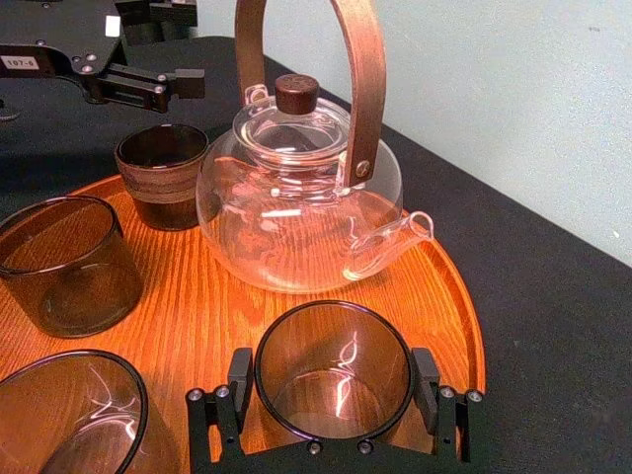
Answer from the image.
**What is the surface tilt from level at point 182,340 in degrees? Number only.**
1

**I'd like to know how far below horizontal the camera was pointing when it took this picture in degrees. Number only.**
41

